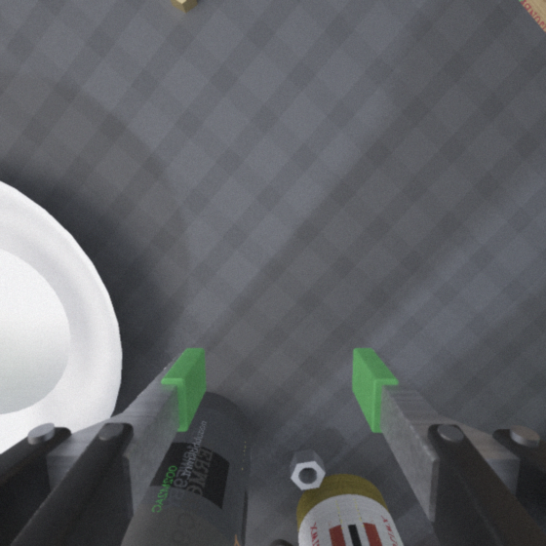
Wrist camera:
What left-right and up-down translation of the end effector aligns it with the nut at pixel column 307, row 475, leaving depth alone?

Correction is 1.9 centimetres to the right and 10.7 centimetres down.

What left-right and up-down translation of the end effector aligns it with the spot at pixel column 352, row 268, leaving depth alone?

Correction is 4.4 centimetres to the right and 3.1 centimetres up.

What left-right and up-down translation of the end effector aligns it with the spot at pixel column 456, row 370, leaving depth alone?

Correction is 11.4 centimetres to the right and 3.5 centimetres down.

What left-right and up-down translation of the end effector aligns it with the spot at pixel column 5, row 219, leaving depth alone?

Correction is 14.3 centimetres to the left and 5.9 centimetres up.

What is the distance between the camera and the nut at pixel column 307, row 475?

Approximately 18.6 centimetres.

